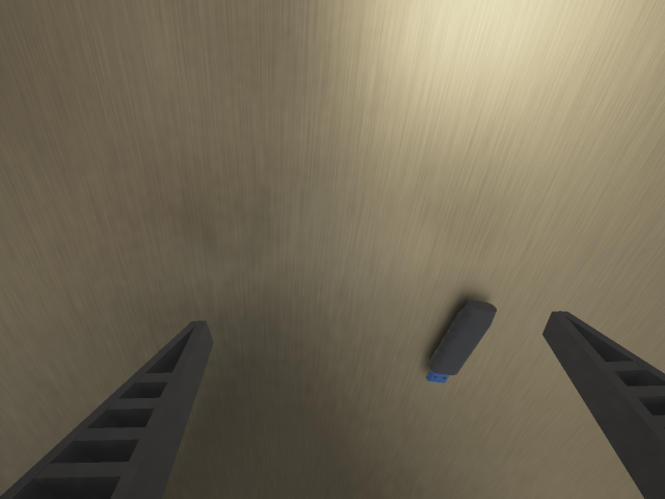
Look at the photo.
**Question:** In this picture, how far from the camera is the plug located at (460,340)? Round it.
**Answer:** I'd estimate 0.12 m.

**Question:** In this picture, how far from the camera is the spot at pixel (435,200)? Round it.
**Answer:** I'd estimate 0.09 m.

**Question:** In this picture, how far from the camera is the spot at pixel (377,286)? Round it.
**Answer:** I'd estimate 0.11 m.

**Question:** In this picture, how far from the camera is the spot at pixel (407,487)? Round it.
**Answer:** I'd estimate 0.19 m.

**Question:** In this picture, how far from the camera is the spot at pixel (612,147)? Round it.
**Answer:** I'd estimate 0.09 m.

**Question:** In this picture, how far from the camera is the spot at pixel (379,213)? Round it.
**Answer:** I'd estimate 0.10 m.

